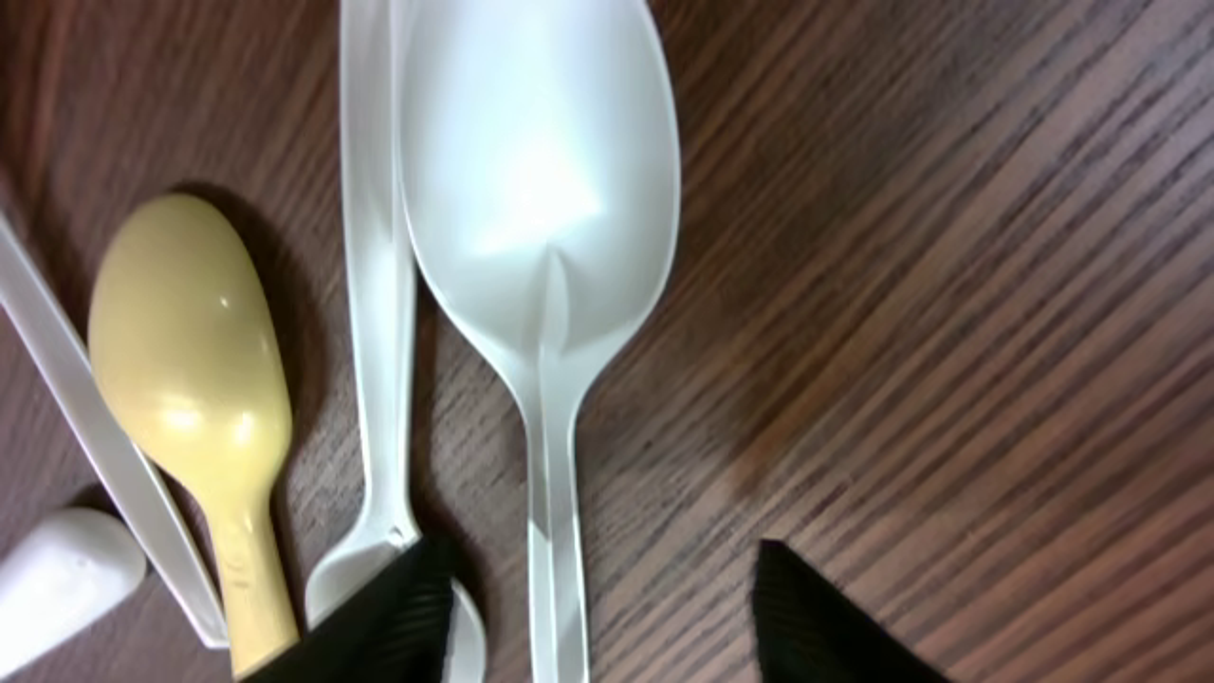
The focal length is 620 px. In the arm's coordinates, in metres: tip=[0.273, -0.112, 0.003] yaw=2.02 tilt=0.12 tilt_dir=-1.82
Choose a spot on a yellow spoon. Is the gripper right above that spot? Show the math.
Yellow spoon: at (190, 361)
Spot straight below the gripper: (609, 505)
Gap right in the image ≈ -0.064 m
Gap up in the image ≈ 0.030 m
Image right, in the arm's axes = (cos(yaw), sin(yaw)) = (cos(2.02), sin(2.02)) = (-0.434, 0.901)
Image up, in the arm's axes = (-sin(yaw), cos(yaw)) = (-0.901, -0.434)
Move = gap right × image right + gap up × image up = -0.064 × (-0.434, 0.901) + 0.030 × (-0.901, -0.434) = (0.001, -0.071) m
New position = tip + move = (0.273, -0.112) + (0.001, -0.071) = (0.274, -0.183) m
Distance to move = √(0.001² + (-0.071)²) = 0.071 m
Lined up (within 0.02 m)? 0.071 ≥ 0.02, so no
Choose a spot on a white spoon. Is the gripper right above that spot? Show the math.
White spoon: at (541, 171)
Spot straight below the gripper: (609, 505)
Gap right in the image ≈ -0.010 m
Gap up in the image ≈ 0.058 m
Image right, in the arm's axes = (cos(yaw), sin(yaw)) = (cos(2.02), sin(2.02)) = (-0.434, 0.901)
Image up, in the arm's axes = (-sin(yaw), cos(yaw)) = (-0.901, -0.434)
Move = gap right × image right + gap up × image up = -0.010 × (-0.434, 0.901) + 0.058 × (-0.901, -0.434) = (-0.048, -0.034) m
New position = tip + move = (0.273, -0.112) + (-0.048, -0.034) = (0.225, -0.146) m
Distance to move = √((-0.048)² + (-0.034)²) = 0.059 m
Lined up (within 0.02 m)? 0.059 ≥ 0.02, so no
